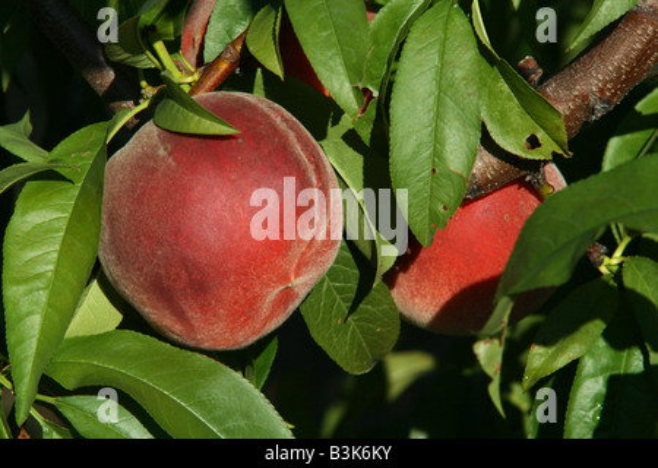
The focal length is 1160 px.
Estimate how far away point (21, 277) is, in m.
0.32
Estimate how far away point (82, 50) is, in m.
0.38
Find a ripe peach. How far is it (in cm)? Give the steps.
Pixel: (211, 224)
Edges: (164, 332), (272, 104)
Span in the image = √((272 − 164)² + (332 − 104)²) = 252 px
True span ≈ 7.3 cm
Depth = focal length × true span ÷ span in the image = 1160 × 7.3 ÷ 252 = 33.6 cm
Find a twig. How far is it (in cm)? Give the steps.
Pixel: (220, 68)
Edges: (192, 95), (246, 31)
Span in the image = √((246 − 192)² + (95 − 31)²) = 84 px
True span ≈ 2.6 cm
Depth = focal length × true span ÷ span in the image = 1160 × 2.6 ÷ 84 = 35.9 cm
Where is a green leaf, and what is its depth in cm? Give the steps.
Pixel: (170, 386)
Edges: (62, 345), (290, 433)
Span in the image = √((290 − 62)² + (433 − 345)²) = 244 px
True span ≈ 7.2 cm
Depth = focal length × true span ÷ span in the image = 1160 × 7.2 ÷ 244 = 34.2 cm
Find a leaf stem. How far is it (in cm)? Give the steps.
Pixel: (126, 119)
Edges: (106, 141), (149, 100)
Span in the image = √((149 − 106)² + (141 − 100)²) = 59 px
True span ≈ 1.8 cm
Depth = focal length × true span ÷ span in the image = 1160 × 1.8 ÷ 59 = 35.4 cm
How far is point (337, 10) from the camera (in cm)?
32.6
